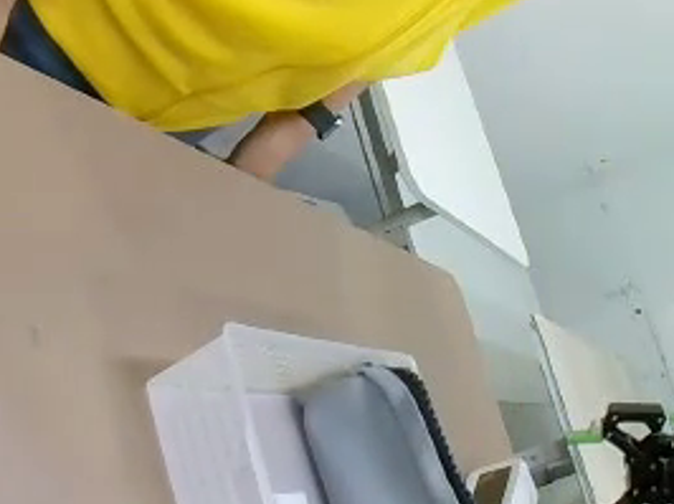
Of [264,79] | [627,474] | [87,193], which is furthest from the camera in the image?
[627,474]

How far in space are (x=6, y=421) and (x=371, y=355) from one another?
0.328 m

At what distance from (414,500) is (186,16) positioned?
406mm

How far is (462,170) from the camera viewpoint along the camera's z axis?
1617 mm

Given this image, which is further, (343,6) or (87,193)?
(343,6)

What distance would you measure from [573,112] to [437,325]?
2.483m

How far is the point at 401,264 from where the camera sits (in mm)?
1067

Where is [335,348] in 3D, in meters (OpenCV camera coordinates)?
(-0.001, 0.069, 0.658)

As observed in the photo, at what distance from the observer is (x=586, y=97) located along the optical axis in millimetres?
3291

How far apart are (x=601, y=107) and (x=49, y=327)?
3.140m

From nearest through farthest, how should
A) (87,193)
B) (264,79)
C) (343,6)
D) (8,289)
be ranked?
(8,289) < (87,193) < (343,6) < (264,79)

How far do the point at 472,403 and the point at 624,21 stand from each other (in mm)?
2194

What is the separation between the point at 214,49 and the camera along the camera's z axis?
716mm

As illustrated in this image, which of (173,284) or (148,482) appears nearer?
(148,482)

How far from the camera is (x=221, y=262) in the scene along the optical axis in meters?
0.718

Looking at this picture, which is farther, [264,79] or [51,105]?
[264,79]

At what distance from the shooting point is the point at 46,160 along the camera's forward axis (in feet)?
1.863

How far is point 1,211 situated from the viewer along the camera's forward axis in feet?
1.684

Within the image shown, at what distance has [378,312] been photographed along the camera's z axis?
37.40 inches

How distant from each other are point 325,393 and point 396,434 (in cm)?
6.3

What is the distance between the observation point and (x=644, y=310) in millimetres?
3553

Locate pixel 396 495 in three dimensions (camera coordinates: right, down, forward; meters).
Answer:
(0.042, 0.180, 0.665)

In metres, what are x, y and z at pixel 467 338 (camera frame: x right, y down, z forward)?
(0.168, 0.111, 1.176)
